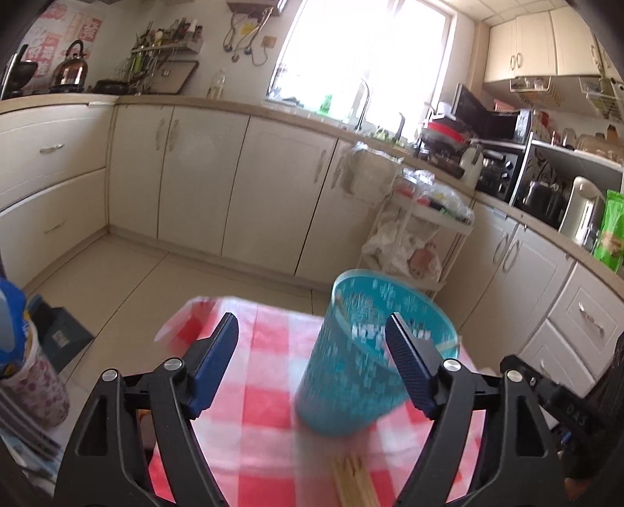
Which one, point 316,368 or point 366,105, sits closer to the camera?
point 316,368

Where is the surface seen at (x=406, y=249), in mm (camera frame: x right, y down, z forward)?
(359, -14, 844)

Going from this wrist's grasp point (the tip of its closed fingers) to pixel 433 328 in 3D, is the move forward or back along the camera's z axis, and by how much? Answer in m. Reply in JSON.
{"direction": "forward", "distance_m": 0.086}

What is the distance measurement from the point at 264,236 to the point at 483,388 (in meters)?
1.058

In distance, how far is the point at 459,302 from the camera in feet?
3.145

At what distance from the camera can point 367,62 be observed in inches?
47.48

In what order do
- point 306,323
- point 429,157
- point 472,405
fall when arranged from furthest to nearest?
point 429,157 > point 306,323 > point 472,405

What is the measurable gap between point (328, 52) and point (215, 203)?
4.086 ft

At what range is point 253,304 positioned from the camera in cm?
37.7

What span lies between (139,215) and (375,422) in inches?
50.39

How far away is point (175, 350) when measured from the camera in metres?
0.359

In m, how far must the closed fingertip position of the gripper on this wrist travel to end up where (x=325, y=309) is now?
1.027

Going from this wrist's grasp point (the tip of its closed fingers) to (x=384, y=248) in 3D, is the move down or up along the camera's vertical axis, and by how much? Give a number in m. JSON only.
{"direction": "up", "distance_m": 0.055}

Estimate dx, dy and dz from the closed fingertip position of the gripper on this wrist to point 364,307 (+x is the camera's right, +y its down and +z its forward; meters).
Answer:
(0.059, 0.024, 0.123)

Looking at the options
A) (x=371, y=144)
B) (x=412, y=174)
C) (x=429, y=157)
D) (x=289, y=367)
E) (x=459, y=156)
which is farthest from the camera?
(x=459, y=156)

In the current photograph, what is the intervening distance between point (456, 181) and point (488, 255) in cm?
37.8

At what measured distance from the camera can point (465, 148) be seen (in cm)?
105.8

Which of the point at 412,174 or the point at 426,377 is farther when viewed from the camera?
the point at 412,174

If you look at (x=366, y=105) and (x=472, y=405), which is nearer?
(x=472, y=405)

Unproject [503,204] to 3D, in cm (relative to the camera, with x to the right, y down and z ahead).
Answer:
(84.3, -21.4, 78.1)

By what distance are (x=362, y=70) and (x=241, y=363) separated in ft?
5.657

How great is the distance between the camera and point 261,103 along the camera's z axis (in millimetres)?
1236

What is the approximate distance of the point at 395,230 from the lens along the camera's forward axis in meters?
0.843

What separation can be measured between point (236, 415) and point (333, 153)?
93.2 centimetres

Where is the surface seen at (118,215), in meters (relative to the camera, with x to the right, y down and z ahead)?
(-1.035, -0.204, 0.978)

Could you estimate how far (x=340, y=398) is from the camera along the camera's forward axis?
173mm

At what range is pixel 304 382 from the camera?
224mm
